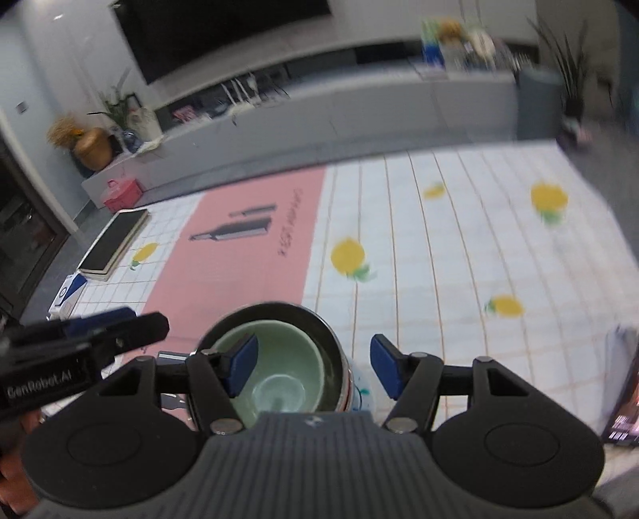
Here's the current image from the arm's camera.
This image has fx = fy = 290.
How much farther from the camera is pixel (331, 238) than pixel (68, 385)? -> 0.36 m.
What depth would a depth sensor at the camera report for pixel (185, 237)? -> 0.57 m.
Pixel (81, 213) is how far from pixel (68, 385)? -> 2.92 m.
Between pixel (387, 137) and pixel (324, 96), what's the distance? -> 0.40 m.
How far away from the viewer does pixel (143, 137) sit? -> 1.77 m.
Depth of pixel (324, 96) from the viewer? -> 1.35 m.
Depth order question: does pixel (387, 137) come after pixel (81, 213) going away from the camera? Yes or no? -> No.
